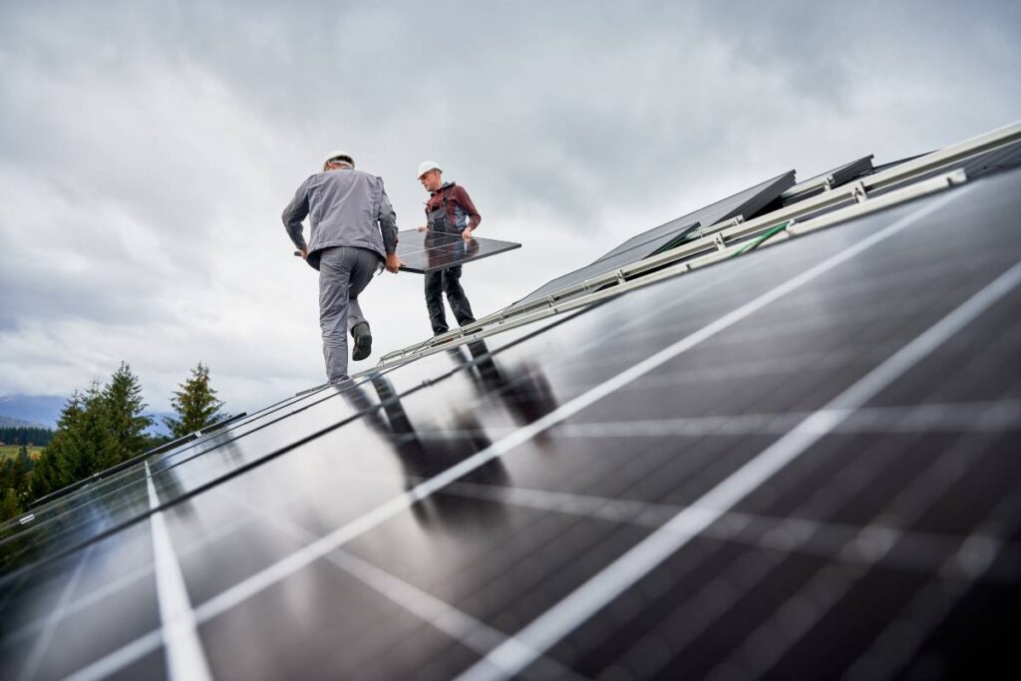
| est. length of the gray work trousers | 97 cm |
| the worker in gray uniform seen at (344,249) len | 162 cm |
